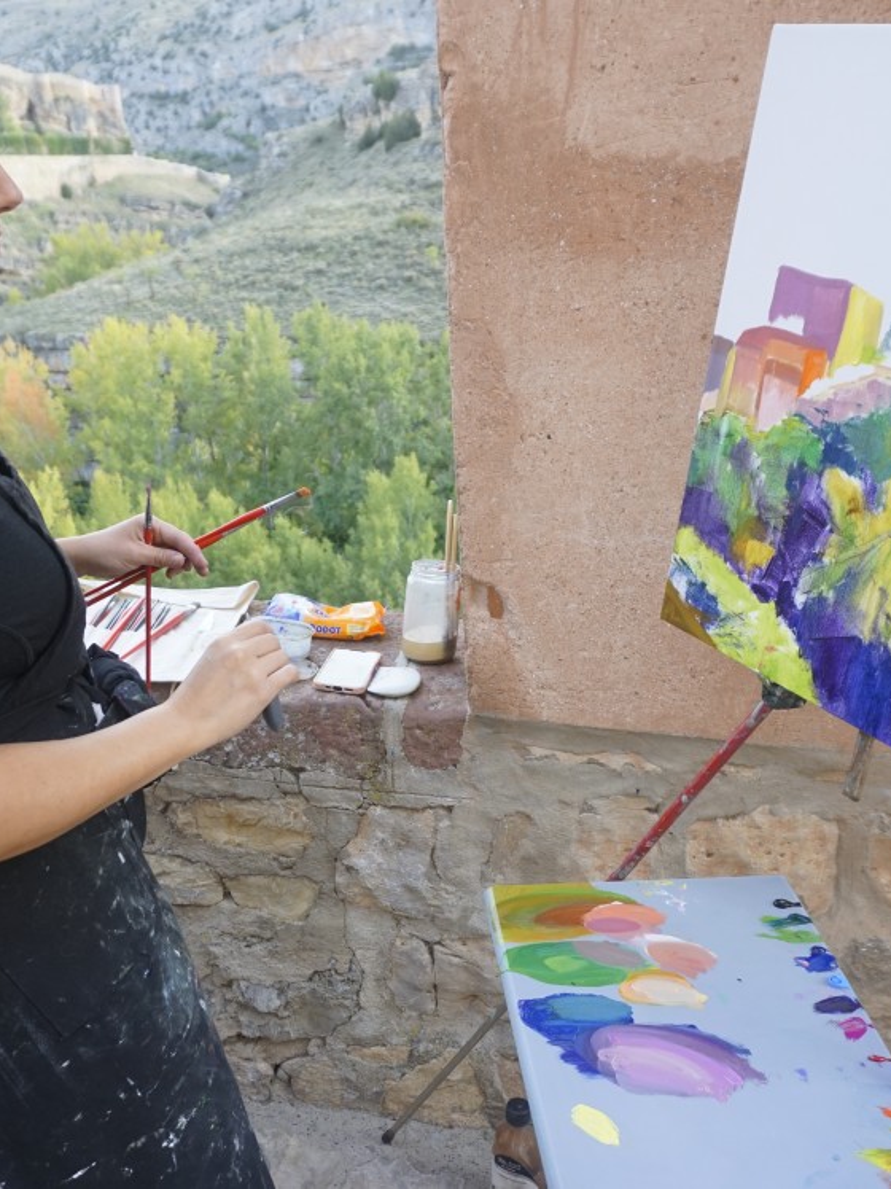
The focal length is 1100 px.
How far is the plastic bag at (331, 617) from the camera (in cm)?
202.5
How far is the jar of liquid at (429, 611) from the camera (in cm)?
187.8
